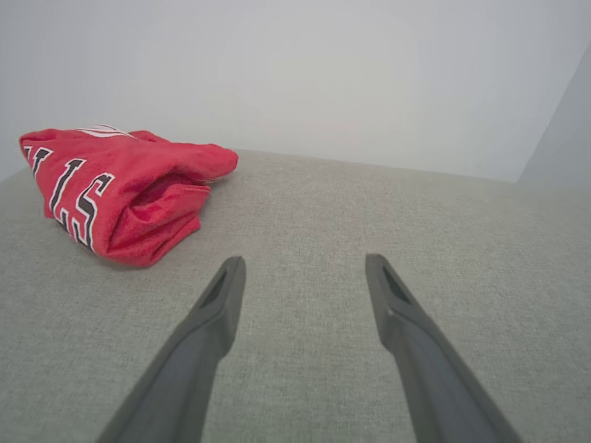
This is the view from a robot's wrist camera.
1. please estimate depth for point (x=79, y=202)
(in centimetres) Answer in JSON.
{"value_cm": 22.6}
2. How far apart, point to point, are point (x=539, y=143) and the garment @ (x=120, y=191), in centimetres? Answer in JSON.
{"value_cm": 79.9}
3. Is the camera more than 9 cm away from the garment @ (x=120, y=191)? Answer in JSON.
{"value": true}
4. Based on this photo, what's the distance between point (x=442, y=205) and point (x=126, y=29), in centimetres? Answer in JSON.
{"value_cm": 60.0}
